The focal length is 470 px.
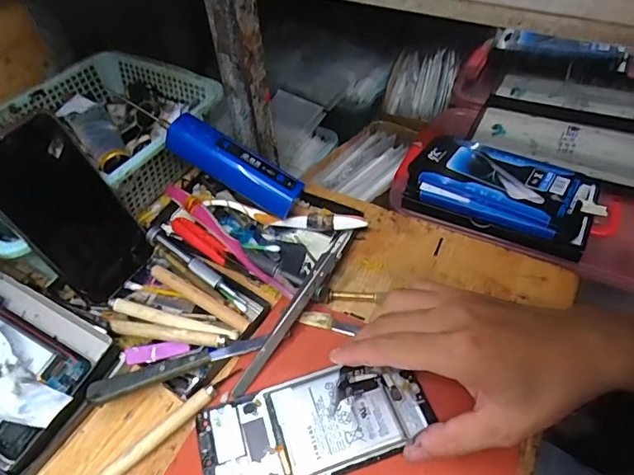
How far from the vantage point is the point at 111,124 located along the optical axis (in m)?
0.484

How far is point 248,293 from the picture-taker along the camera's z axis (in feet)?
1.306

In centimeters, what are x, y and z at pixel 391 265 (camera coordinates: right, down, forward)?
(6.6, 2.5, 41.7)

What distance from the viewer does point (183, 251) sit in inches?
16.24

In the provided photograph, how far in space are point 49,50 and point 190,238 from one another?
0.269 m

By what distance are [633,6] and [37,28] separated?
513 millimetres

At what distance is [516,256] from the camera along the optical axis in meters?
0.410

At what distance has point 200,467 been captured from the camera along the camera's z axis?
308mm

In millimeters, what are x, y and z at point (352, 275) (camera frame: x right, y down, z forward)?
(31, 33, 413)

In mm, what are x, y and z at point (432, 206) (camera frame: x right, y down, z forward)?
(115, -31, 469)

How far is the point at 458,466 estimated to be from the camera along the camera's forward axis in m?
0.298

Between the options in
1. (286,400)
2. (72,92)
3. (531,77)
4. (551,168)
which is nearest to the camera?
(286,400)

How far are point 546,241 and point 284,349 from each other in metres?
0.259

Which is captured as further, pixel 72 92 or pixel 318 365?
pixel 72 92

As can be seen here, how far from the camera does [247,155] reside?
42.1 cm

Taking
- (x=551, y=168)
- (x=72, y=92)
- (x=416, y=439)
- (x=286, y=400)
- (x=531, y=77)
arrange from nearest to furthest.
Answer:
(x=416, y=439), (x=286, y=400), (x=551, y=168), (x=72, y=92), (x=531, y=77)

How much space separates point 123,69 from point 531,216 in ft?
1.513

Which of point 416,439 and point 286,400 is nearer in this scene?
point 416,439

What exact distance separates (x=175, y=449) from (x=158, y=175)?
0.828 ft

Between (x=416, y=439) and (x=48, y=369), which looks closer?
(x=416, y=439)

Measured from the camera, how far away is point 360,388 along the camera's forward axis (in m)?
0.326

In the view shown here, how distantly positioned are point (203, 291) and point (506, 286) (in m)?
0.252

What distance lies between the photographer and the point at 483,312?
0.292 metres
